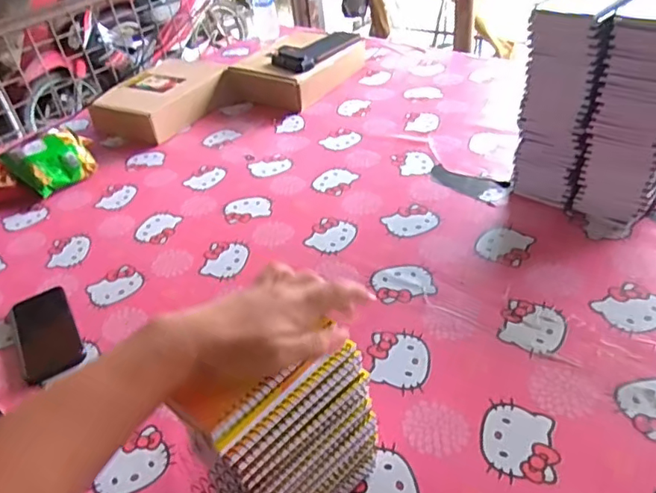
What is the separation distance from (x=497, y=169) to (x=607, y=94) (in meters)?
0.253

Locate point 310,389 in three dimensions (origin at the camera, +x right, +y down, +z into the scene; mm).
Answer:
(-14, 108, 411)

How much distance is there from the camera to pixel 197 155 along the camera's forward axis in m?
1.098

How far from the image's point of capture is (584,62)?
0.699 metres

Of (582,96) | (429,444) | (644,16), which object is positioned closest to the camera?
(429,444)

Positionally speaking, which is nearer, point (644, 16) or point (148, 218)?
point (644, 16)

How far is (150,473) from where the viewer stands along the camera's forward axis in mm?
570

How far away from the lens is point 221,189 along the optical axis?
988mm

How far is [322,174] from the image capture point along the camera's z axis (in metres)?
0.989

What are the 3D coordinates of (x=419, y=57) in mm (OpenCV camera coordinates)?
(225, -466, 1360)

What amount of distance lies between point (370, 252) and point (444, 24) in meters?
1.652

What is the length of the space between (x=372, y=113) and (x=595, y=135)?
512 mm

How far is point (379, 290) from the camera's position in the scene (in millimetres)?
740

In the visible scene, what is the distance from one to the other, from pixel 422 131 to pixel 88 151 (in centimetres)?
67.2

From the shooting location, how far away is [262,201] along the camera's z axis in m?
0.946

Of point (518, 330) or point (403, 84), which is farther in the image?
point (403, 84)

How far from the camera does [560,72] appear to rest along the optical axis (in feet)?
2.373

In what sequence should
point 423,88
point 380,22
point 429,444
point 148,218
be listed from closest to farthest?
point 429,444 → point 148,218 → point 423,88 → point 380,22

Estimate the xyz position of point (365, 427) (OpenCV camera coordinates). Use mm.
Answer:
(33, 158, 480)

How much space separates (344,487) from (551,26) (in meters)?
0.595

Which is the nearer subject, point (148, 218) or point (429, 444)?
point (429, 444)

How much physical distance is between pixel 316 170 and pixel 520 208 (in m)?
0.361

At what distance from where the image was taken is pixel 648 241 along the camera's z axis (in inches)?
29.88
